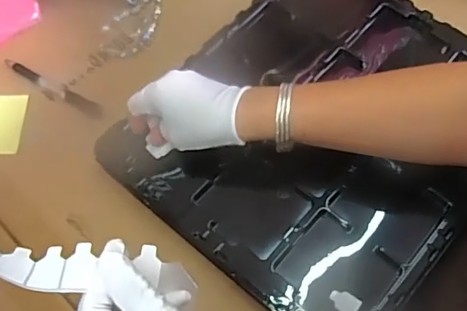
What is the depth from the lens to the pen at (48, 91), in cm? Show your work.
Edges: (7, 64), (102, 110)
True size across the line of sight ≈ 12.1 cm
Size in pixels = √((102 - 7)² + (110 - 64)²) = 106 px
Focal length ≈ 510 px
Distance from the camera = focal length × true size / size in pixels = 510 × 12.1 / 106 = 58.2 cm
